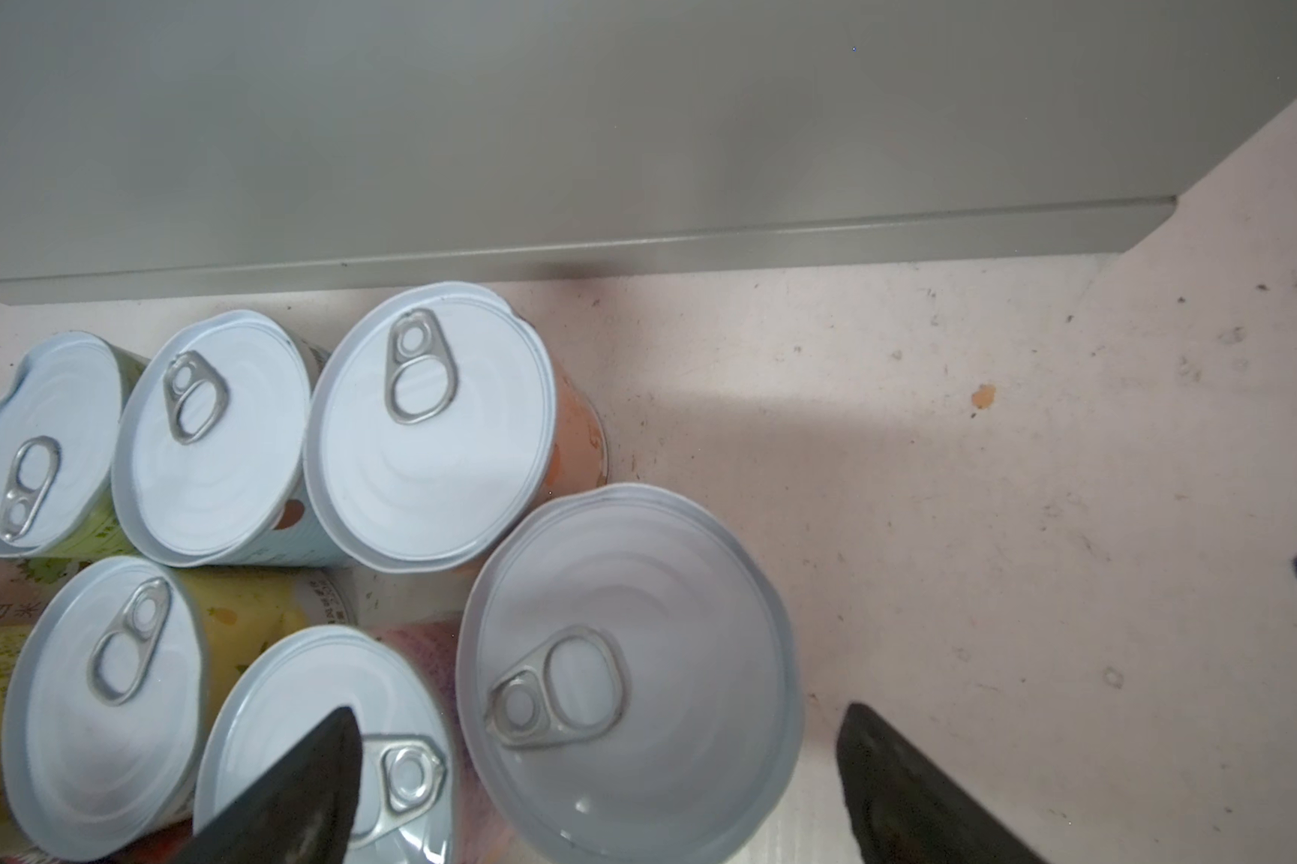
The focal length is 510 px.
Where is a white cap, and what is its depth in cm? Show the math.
Location: (433, 418)
Opposite edges: (430, 286), (430, 571)
Size in the image = 571 - 286 = 285 px
True size ≈ 7.4 cm
Distance from the camera = focal length * true size / size in the image = 510 * 7.4 / 285 = 13.2 cm
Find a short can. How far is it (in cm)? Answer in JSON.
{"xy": [142, 646], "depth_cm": 14.4}
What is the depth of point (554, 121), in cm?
13.2
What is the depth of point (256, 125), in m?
0.145
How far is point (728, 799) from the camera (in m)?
0.099
